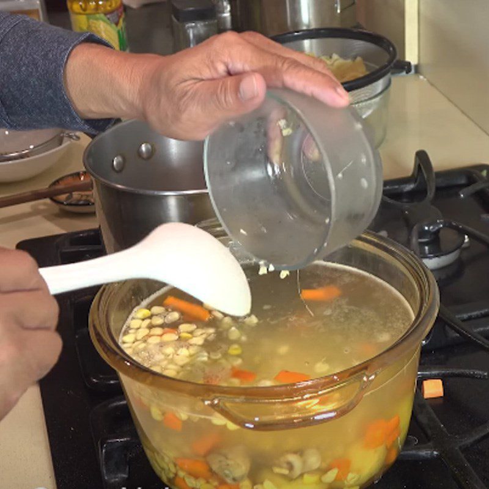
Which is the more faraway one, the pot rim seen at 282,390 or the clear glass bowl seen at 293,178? The clear glass bowl is more distant.
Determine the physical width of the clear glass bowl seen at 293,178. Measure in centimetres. I'd estimate 12.5 centimetres.
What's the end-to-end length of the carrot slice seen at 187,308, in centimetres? I'd say 3.6 centimetres.
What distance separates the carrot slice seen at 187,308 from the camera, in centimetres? Somewhere near 103.6 centimetres.
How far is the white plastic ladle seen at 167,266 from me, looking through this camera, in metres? Estimated at 0.941 metres.
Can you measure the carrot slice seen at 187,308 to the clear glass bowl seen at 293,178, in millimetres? My estimate is 124 millimetres.
